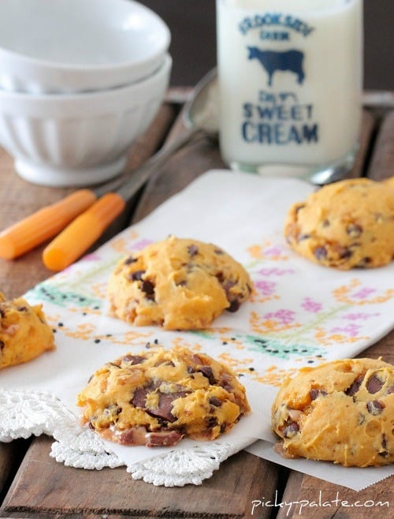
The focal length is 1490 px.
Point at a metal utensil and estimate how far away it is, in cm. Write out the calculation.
Pixel: (137, 178)
Endpoints: (49, 268), (214, 71)
Span in pixels = √((214 - 49)² + (268 - 71)²) = 257 px
Physical span ≈ 13.0 cm
Distance from the camera = focal length · physical span / span in pixels = 1490 · 13.0 / 257 = 75.4 cm
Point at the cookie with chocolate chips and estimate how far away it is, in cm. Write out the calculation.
Pixel: (162, 397)
Endpoints: (77, 402), (244, 394)
Span in pixels = √((244 - 77)² + (402 - 394)²) = 167 px
Physical span ≈ 6.5 cm
Distance from the camera = focal length · physical span / span in pixels = 1490 · 6.5 / 167 = 58.0 cm
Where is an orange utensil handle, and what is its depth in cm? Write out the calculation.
Pixel: (82, 232)
Endpoints: (46, 266), (120, 196)
Span in pixels = √((120 - 46)² + (266 - 196)²) = 102 px
Physical span ≈ 5.0 cm
Distance from the camera = focal length · physical span / span in pixels = 1490 · 5.0 / 102 = 73.0 cm
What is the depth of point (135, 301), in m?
0.652
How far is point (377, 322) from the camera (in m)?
0.644
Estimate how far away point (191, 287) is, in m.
0.653
